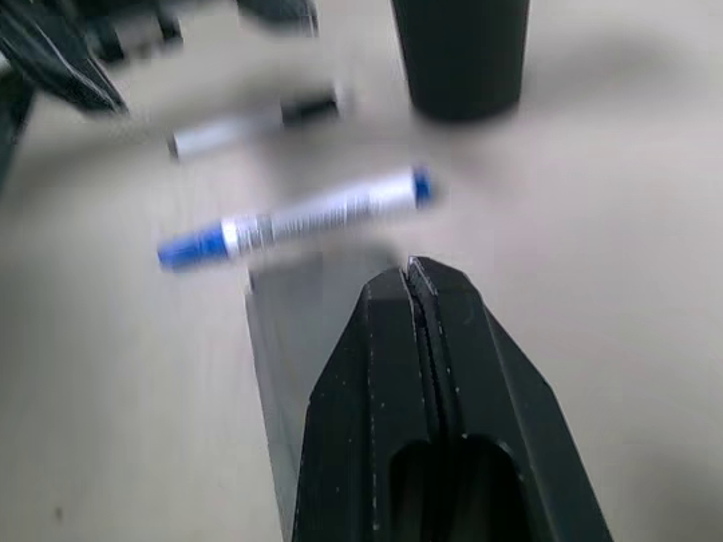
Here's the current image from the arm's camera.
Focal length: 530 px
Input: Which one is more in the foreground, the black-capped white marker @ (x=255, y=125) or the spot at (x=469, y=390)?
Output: It's the spot at (x=469, y=390).
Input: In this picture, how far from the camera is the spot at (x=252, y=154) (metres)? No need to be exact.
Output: Approximately 0.28m.
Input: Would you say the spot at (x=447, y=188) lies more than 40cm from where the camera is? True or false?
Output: False
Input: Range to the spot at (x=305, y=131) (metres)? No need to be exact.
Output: The spot at (x=305, y=131) sits about 0.29m away.
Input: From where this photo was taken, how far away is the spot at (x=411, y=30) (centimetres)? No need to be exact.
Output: 23cm.
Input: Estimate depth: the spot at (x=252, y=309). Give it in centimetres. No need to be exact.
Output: 19cm from the camera.
